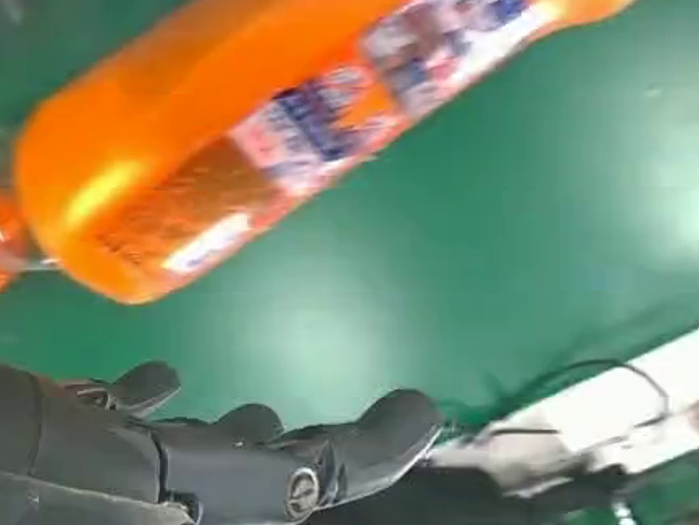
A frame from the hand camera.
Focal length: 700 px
In this picture, how far from the camera is the spot at pixel <113, 60>? Report lengths in centimeters. No need to be exact.
Answer:
24
Depth of the spot at pixel <456, 433> from the viewer? Report lengths in centimeters. No need to be exact.
Answer:
76
For the spot at pixel <66, 78> and the spot at pixel <365, 385>, which is farther from the camera?
Answer:
spot at pixel <365, 385>
Give me the depth of the spot at pixel <194, 388>. Report lengths in centimeters. No need to be exact.
Answer:
51
what is distance between the spot at pixel <456, 433> and the spot at pixel <113, 60>
Report lengths in centimeters. No need to be exact.
Answer:
61
